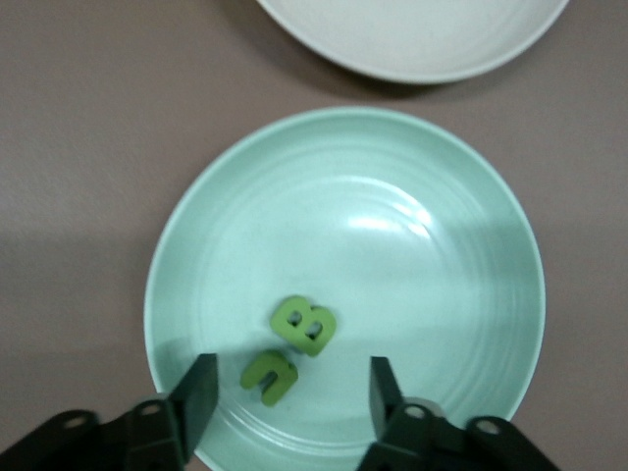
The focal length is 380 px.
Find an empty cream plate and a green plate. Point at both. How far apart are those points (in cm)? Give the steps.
Empty cream plate: at (422, 33), depth ≈ 19.9 cm
Green plate: at (442, 295), depth ≈ 20.7 cm
Gap in the image plane ≈ 14.0 cm
Depth gap = 20.7 - 19.9 = 0.8 cm
Total distance = sqrt(gap in the image plane^2 + depth gap^2) = sqrt(14.0^2 + 0.8^2) = 14.0 cm
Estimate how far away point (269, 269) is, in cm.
19.4
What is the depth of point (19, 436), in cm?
18.5
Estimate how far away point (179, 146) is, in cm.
19.0
